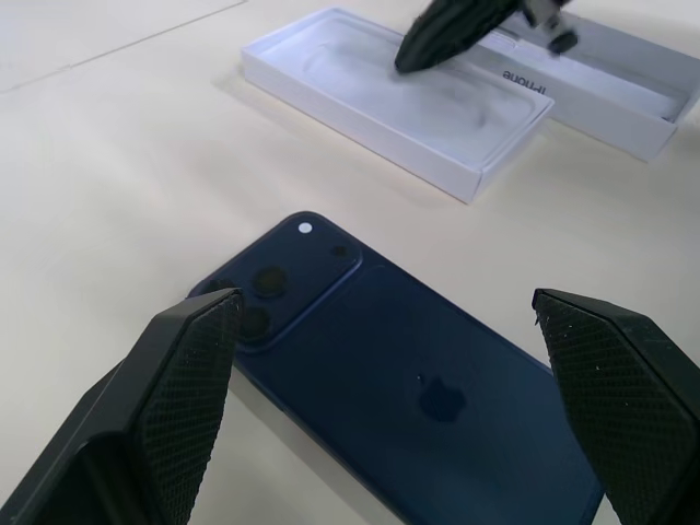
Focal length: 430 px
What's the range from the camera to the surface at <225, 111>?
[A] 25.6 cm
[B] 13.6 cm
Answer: [A] 25.6 cm
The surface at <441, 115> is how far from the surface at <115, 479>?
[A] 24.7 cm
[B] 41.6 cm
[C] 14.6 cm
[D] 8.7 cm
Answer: [A] 24.7 cm
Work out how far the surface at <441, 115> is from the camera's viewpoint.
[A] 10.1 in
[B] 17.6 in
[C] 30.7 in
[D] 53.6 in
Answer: [A] 10.1 in
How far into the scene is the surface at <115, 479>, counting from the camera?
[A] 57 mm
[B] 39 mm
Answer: [A] 57 mm
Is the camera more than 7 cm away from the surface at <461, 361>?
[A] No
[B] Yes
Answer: [B] Yes
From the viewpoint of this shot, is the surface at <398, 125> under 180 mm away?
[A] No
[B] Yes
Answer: [A] No
